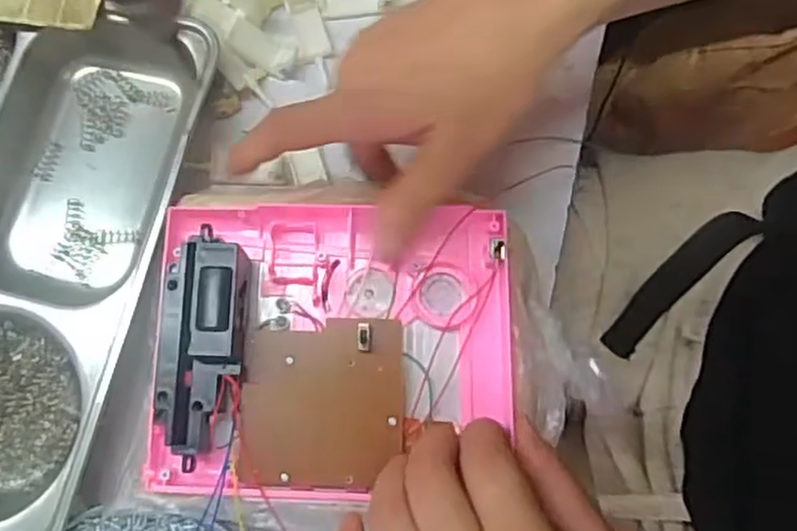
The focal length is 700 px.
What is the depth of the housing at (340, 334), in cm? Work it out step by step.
Opposite edges: (155, 348), (518, 348)
Real size ≈ 16.2 cm
Size in pixels = 518 − 155 = 363 px
Depth = focal length × real size / size in pixels = 700 × 16.2 / 363 = 31.2 cm
